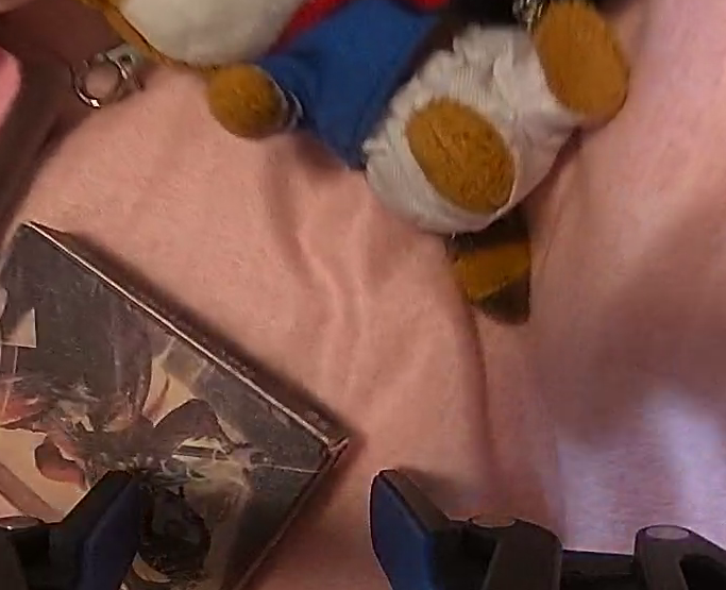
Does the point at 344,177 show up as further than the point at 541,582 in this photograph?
Yes

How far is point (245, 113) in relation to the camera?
134mm

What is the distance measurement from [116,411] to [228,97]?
0.228 feet

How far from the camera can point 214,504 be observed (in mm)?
153

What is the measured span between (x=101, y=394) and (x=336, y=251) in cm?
5.7

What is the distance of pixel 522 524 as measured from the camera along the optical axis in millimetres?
104

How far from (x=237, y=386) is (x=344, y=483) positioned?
0.106ft

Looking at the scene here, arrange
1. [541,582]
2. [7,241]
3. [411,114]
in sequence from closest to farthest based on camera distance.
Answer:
[541,582] → [411,114] → [7,241]

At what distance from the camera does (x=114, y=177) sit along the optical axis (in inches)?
6.90

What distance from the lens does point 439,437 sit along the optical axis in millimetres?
164

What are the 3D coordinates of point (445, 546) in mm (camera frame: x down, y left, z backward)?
(35, -12, -106)

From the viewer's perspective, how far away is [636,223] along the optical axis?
0.12 m

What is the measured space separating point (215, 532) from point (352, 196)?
74 millimetres

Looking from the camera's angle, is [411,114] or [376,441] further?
[376,441]

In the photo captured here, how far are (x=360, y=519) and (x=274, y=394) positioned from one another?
0.03 metres

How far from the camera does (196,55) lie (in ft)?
0.44

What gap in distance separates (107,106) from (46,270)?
1.65 inches

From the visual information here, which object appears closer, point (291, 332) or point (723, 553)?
point (723, 553)

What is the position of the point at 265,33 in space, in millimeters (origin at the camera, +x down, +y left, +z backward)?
(-45, 16, -130)

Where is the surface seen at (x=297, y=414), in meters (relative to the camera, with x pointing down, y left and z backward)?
(0.023, 0.013, -0.155)

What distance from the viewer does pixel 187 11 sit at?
0.414ft

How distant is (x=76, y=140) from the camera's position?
7.00 inches

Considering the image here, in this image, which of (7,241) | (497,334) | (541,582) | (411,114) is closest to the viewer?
(541,582)
